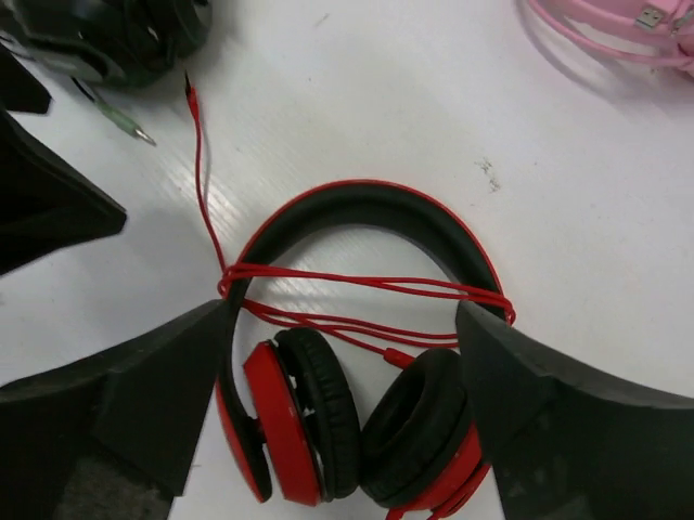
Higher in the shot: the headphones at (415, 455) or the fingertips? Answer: The fingertips.
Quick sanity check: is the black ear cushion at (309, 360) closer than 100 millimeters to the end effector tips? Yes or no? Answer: Yes.
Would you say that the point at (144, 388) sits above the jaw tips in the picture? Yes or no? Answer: No.
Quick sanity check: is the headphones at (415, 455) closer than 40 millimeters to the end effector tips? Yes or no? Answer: No.
